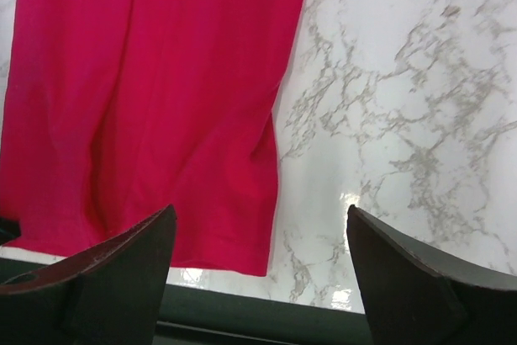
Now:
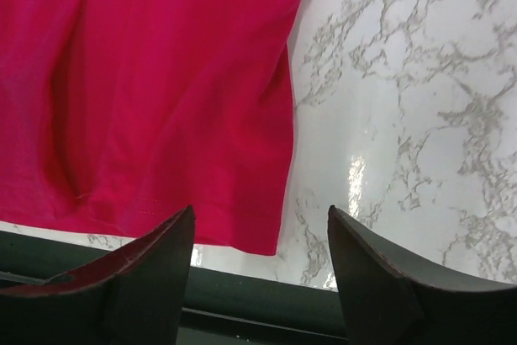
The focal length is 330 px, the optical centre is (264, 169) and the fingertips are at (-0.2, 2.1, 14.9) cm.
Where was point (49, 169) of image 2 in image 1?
[87, 210]
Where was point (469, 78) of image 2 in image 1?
[411, 135]
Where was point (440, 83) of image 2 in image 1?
[390, 139]
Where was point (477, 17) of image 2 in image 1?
[412, 91]
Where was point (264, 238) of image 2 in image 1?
[256, 262]
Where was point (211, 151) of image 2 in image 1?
[214, 194]
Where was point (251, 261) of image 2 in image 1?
[248, 283]
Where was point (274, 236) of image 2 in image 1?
[265, 260]
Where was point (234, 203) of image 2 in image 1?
[233, 234]
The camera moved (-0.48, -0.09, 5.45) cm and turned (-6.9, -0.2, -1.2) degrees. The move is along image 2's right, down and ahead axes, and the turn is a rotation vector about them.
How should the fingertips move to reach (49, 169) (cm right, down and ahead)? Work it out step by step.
Match in image 1: (87, 210)
Lens distortion: small
With the camera's turn undone = (87, 210) rotated by (6.9, 0.2, 1.2) degrees = (89, 166)
Disparity in x = 89 - 49 = 40 px
Pixels from centre = 89 - 264 = -175 px
Depth = (focal length * move right - pixels from centre * move ahead) / disparity = (330 * (-0.48) - (-175) * 5.45) / 40 = (-158.4 - (-953.75)) / 40 = 795.35 / 40 = 19.9 cm
Right of the camera ≈ -13.2 cm
Down from the camera ≈ 0.0 cm
From the fingertips = (right, down, depth) - fingertips = (-13.2, 0.0, 19.9) - (-0.2, 2.1, 14.9) = (-13.0, -2.1, 5.0) cm
If I closed now, would that point be between the fingertips? no
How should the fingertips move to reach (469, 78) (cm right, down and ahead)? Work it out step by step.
Match in image 1: (411, 135)
Lens distortion: small
With the camera's turn undone = (411, 135) rotated by (6.9, 0.2, 1.2) degrees = (416, 97)
Disparity in x = 416 - 469 = -53 px
Pixels from centre = 416 - 264 = 152 px
Depth = (focal length * move right - pixels from centre * move ahead) / disparity = (330 * (-0.48) - 152 * 5.45) / (-53) = (-158.4 - 828.4) / (-53) = -986.8 / (-53) = 18.6 cm
Right of the camera ≈ 11.7 cm
Down from the camera ≈ -5.2 cm
From the fingertips = (right, down, depth) - fingertips = (11.7, -5.2, 18.6) - (-0.2, 2.1, 14.9) = (11.9, -7.3, 3.7) cm
If I closed now, would that point be between the fingertips? no
